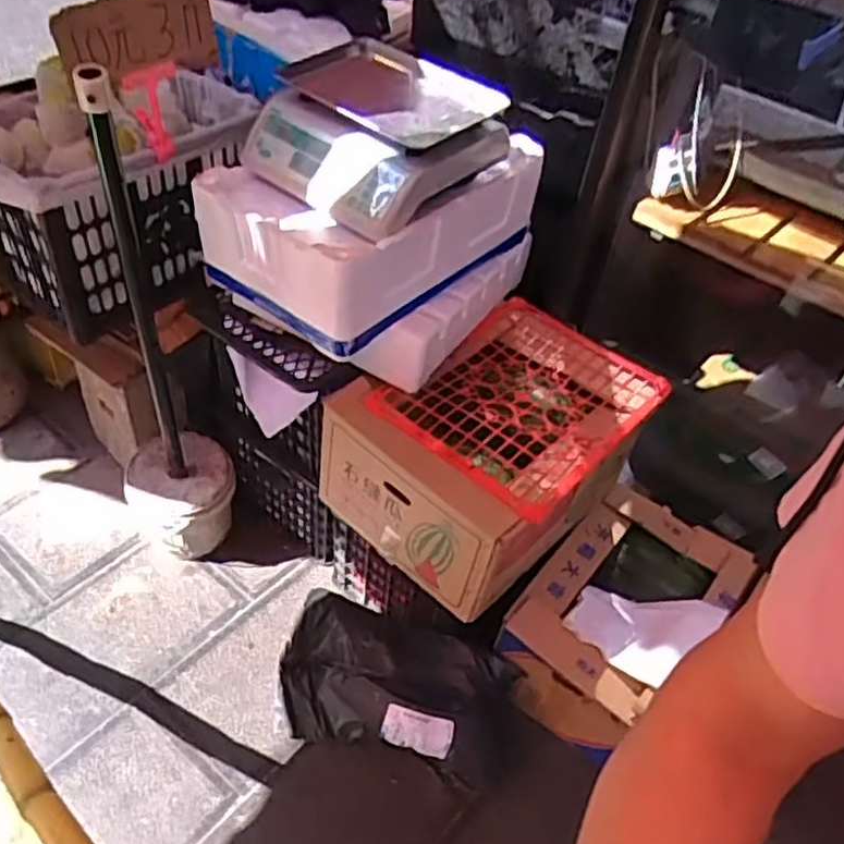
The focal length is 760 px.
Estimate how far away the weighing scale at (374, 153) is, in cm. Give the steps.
Endpoints: (286, 71), (472, 179)
True size: about 35.4 cm
Size in pixels = sqrt((472 - 286)^2 + (179 - 71)^2) = 215 px
Distance = focal length * true size / size in pixels = 760 * 35.4 / 215 = 125.1 cm
